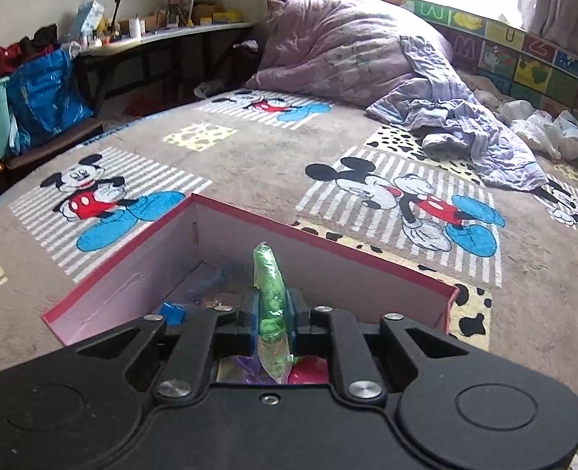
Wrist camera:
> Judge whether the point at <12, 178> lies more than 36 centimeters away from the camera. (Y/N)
Y
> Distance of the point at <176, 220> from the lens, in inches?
~12.5 inches
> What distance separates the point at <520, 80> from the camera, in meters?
~1.032 meters
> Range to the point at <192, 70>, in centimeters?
~181.7 centimeters
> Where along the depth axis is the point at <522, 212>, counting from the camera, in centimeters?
~53.0 centimeters
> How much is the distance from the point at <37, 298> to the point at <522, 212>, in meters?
~0.837 meters
